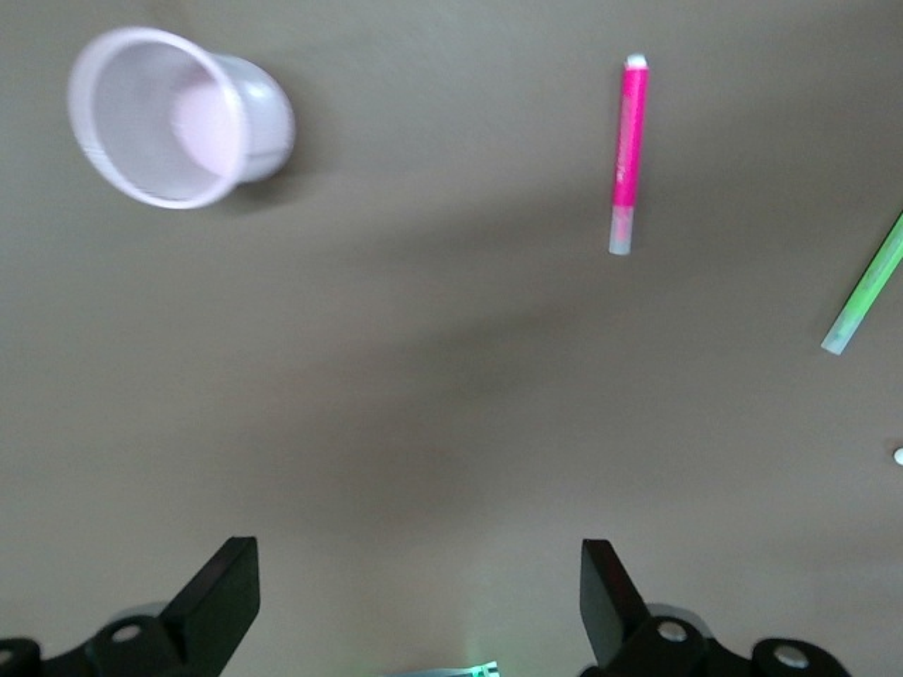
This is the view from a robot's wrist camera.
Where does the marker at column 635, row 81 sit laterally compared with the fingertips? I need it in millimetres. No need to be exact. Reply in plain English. Seen from the wrist camera, the marker at column 635, row 81 is offset from the fingertips by 128 millimetres to the right.
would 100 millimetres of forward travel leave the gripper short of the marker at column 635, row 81 Yes
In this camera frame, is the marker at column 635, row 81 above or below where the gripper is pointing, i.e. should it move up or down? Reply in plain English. Aiming the end effector at the marker at column 635, row 81 requires, in the camera image, a move up.
